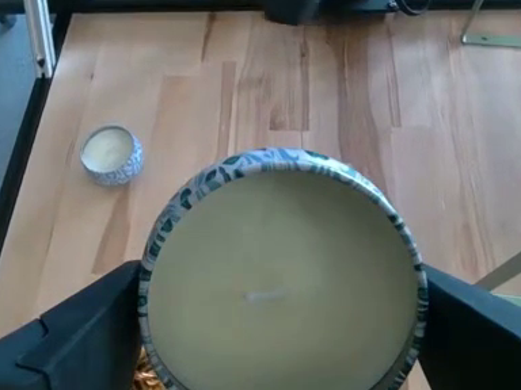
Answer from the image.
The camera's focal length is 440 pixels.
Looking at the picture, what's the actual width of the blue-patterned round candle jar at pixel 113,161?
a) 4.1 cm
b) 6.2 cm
b) 6.2 cm
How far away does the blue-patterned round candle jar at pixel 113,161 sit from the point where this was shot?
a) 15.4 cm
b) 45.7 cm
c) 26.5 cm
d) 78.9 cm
b) 45.7 cm
